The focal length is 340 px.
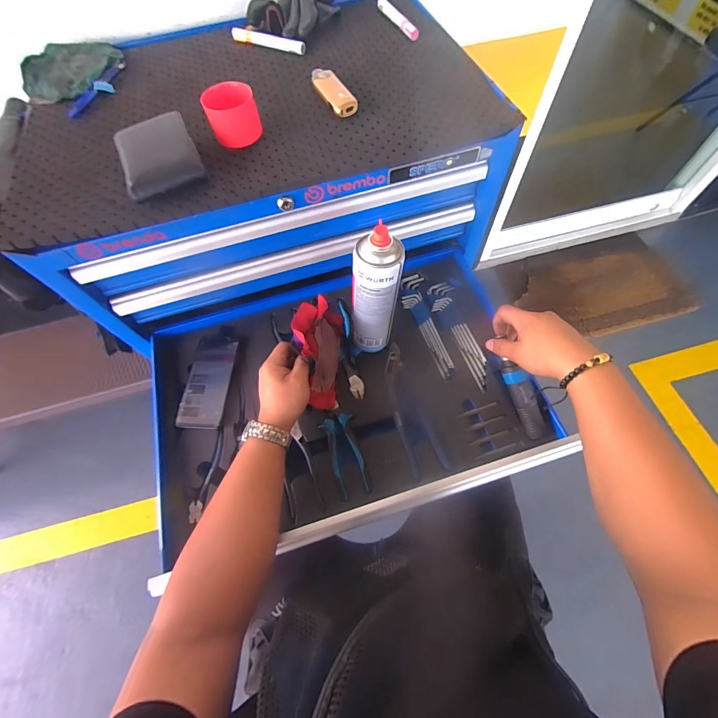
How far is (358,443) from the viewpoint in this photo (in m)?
0.519

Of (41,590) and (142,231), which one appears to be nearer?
(142,231)

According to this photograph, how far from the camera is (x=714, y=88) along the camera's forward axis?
151.8cm

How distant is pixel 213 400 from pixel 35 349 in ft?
3.166

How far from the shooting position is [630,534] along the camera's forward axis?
0.334 m

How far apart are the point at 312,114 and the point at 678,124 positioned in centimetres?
212.6

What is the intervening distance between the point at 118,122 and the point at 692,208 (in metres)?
2.118

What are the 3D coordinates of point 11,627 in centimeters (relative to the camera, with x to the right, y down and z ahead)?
(-114.7, 88.7, 112.7)

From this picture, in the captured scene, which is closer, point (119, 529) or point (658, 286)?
point (119, 529)

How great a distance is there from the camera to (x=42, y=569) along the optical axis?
3.855 feet

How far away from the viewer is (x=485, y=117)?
458 mm

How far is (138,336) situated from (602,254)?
1.781 m

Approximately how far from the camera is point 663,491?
31.5cm

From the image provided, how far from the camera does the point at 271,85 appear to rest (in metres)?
0.521

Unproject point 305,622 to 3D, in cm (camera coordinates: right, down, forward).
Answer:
(-4.1, 20.5, 26.4)

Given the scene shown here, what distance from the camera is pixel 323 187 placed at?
44.6 cm

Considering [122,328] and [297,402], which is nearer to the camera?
[297,402]

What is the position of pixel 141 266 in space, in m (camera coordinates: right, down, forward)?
(-0.330, -0.140, 0.517)

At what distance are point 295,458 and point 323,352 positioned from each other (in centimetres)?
16.8

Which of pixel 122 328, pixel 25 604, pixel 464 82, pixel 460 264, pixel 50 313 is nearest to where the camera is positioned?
pixel 464 82

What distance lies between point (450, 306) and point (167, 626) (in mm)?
585

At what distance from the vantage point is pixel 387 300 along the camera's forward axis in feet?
1.545

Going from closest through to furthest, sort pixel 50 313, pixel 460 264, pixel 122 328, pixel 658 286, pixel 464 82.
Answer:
pixel 464 82 → pixel 122 328 → pixel 460 264 → pixel 50 313 → pixel 658 286
